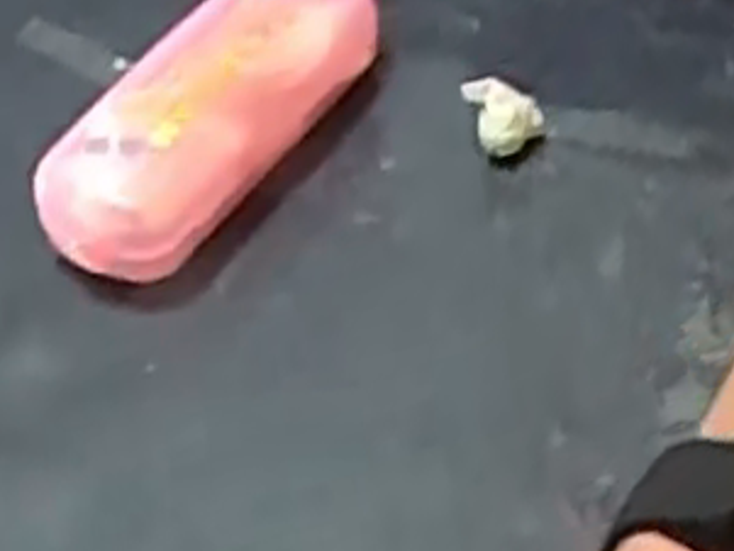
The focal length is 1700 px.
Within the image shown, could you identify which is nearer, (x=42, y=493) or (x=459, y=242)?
(x=42, y=493)

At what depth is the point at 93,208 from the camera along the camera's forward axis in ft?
1.68

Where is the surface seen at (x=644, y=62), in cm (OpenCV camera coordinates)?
(9.4, -7.2, 57.0)

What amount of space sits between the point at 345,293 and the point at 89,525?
0.11 m

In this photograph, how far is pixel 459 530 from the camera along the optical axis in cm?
47.3

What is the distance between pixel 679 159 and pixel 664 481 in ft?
0.72

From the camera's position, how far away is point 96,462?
19.59 inches

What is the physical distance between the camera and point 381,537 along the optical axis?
0.48m

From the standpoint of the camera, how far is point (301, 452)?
497 millimetres

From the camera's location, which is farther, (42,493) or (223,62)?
(223,62)

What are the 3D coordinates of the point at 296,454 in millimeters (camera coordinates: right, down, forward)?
(-20, 52, 497)

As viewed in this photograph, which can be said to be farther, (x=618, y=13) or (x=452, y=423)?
(x=618, y=13)

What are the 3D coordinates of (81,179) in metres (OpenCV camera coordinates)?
(-0.085, -0.029, 0.517)

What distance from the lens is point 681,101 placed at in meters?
0.56

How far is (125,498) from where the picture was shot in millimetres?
489

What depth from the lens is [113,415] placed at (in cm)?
50.9

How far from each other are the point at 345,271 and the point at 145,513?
0.10m

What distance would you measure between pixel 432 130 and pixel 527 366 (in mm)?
97

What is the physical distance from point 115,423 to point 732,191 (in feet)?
0.68

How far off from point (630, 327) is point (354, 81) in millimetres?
130

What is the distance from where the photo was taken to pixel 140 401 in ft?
1.68
